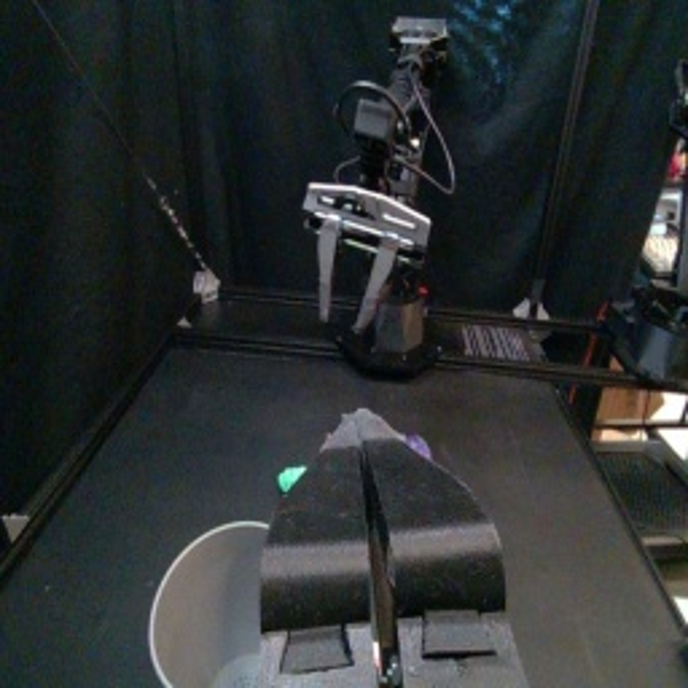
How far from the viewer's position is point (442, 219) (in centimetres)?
96.9

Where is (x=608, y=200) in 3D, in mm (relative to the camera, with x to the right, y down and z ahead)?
(585, -238, 921)

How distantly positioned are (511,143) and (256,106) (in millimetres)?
565

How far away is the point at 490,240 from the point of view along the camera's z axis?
0.972 metres

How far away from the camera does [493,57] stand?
2.811 ft

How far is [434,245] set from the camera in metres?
0.991

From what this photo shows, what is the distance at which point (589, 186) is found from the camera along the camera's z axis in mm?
934

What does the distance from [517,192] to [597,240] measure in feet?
0.681

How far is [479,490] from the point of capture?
590mm

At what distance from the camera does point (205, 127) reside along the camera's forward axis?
955 mm

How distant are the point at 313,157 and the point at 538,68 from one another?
0.493m

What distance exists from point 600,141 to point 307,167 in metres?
0.637

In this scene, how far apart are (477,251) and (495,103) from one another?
240 mm

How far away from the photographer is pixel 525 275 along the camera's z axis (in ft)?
3.242

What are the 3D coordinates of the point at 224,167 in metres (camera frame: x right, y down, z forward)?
(-0.282, -0.311, 0.989)

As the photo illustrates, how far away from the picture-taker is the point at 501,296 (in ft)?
3.319

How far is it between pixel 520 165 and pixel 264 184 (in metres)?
0.578

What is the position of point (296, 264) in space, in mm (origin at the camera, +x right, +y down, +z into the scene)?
(-117, -148, 1049)
